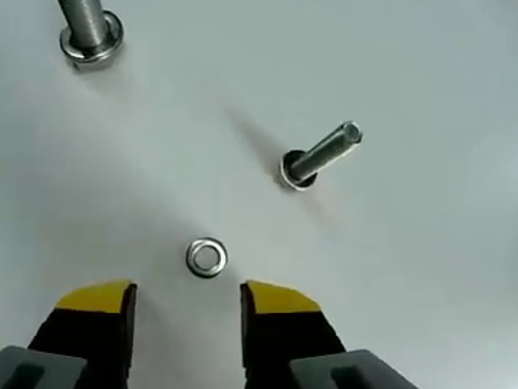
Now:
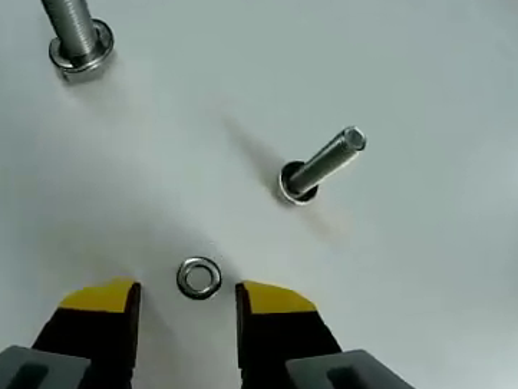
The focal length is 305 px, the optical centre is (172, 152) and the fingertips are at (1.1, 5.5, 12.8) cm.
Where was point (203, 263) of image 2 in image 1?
[211, 244]
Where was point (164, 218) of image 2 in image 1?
[168, 209]
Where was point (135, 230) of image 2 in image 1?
[141, 220]
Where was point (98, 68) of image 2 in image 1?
[108, 58]
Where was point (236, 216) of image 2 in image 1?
[239, 202]
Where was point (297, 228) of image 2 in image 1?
[297, 214]
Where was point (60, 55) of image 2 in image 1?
[71, 45]
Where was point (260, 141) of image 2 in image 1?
[263, 130]
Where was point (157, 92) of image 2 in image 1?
[164, 82]
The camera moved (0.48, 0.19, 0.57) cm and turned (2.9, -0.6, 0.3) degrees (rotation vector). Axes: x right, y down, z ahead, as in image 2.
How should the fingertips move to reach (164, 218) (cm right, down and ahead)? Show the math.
Same point in image 1: (168, 209)
Lens distortion: small
Without the rotation = (168, 209) rotated by (-2.9, 0.6, -0.3) degrees = (172, 225)
Parallax in x = 172 − 164 = 8 px, too small to triangulate
Depth ≈ 13.6 cm
Right of the camera = (x − centre x) × depth ÷ focal length = (164 − 172) × 13.6 ÷ 305 = -0.4 cm
Down from the camera = (y − centre y) × depth ÷ focal length = (218 − 152) × 13.6 ÷ 305 = 2.9 cm
Offset = (right, down, depth) − fingertips = (-0.4, 2.9, 13.6) − (1.1, 5.5, 12.8) = (-1.5, -2.6, 0.8) cm
If I closed now, would that point be between the fingertips? no
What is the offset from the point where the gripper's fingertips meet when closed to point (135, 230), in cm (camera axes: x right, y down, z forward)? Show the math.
Same point in image 1: (141, 220)
Lens distortion: too large to triangulate
Depth ≈ 13.5 cm
Right of the camera ≈ -1.7 cm
Down from the camera ≈ 3.6 cm
Offset = (right, down, depth) − fingertips = (-1.7, 3.6, 13.5) − (1.1, 5.5, 12.8) = (-2.8, -1.9, 0.7) cm
If I closed now, would that point be between the fingertips? no
